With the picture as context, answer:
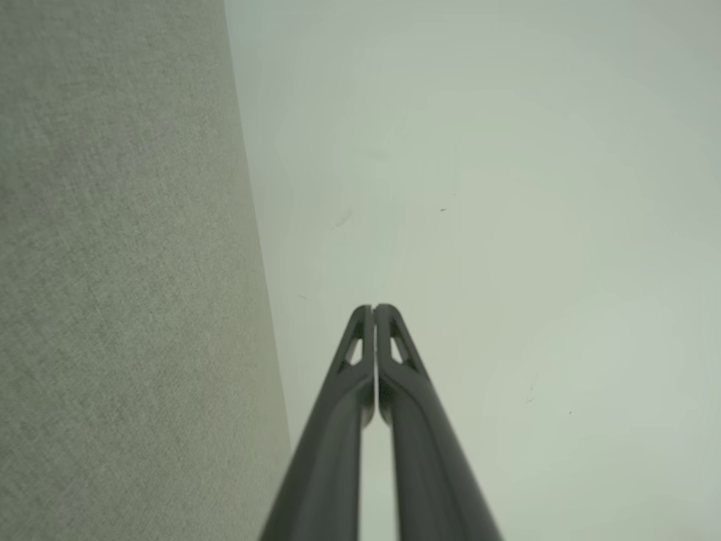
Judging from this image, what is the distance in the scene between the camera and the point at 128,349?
175mm

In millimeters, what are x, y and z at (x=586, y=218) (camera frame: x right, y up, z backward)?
(306, 71, -492)

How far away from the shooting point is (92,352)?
0.154 m

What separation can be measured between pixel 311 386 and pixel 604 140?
1.987ft

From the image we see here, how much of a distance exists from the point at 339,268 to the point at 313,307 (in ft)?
0.302

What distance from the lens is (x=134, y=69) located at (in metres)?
0.172

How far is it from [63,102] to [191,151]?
9.4cm

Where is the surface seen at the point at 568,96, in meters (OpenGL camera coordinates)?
(0.249, 0.209, -0.429)

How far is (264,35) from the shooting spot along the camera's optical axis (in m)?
0.446

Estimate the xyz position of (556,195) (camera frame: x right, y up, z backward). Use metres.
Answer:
(0.260, 0.100, -0.484)

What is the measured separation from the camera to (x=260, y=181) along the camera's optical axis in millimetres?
547

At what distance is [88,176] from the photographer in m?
0.147

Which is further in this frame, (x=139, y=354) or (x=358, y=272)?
(x=358, y=272)

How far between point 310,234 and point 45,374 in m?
0.464

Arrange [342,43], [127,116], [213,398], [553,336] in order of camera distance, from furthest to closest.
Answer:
[553,336] > [342,43] > [213,398] > [127,116]

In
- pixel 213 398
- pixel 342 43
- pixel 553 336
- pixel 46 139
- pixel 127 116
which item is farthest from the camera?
pixel 553 336

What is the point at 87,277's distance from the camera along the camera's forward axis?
14.9 centimetres

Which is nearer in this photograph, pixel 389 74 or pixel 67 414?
pixel 67 414

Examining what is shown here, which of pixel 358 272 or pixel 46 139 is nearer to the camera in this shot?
pixel 46 139

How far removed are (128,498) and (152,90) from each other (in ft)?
0.669

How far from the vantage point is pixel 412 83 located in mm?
458

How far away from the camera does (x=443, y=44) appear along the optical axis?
1.421ft
